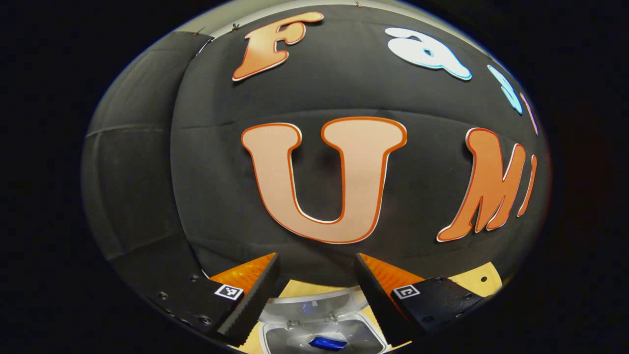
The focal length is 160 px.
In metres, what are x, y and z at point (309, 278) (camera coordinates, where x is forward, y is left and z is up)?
(0.474, 0.018, -0.408)

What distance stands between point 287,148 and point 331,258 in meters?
0.382

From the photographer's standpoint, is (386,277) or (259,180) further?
(259,180)

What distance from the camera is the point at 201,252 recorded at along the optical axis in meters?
0.459

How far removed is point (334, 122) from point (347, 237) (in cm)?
30.4

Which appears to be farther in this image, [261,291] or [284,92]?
[284,92]

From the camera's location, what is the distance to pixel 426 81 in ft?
0.739

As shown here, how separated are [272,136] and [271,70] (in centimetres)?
23.9

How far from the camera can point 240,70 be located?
0.350 metres

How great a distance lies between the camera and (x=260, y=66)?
1.105ft

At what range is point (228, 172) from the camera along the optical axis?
0.419m

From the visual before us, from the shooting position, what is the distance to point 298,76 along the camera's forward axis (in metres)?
0.317

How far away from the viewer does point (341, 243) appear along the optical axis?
37.8 centimetres

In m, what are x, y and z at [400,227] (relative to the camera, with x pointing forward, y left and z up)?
(0.323, -0.206, -0.131)

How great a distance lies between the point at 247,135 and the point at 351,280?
63.4 centimetres

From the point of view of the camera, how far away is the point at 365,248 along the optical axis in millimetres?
370
